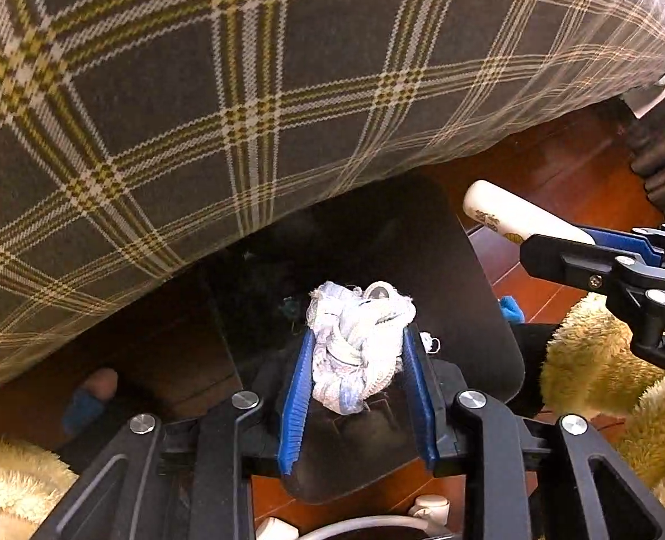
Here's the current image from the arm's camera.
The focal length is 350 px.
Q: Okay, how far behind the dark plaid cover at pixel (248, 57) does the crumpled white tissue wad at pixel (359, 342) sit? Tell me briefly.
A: Roughly 56 mm.
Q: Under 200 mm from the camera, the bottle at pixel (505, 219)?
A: Yes
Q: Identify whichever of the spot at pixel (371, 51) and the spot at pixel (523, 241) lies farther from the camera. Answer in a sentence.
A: The farther one is the spot at pixel (523, 241).
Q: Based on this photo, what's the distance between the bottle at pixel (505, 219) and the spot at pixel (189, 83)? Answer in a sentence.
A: The distance is about 126 mm.
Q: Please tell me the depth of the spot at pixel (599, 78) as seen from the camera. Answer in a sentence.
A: The camera is 165 mm from the spot at pixel (599, 78).
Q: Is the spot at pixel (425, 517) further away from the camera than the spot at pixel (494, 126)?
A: Yes
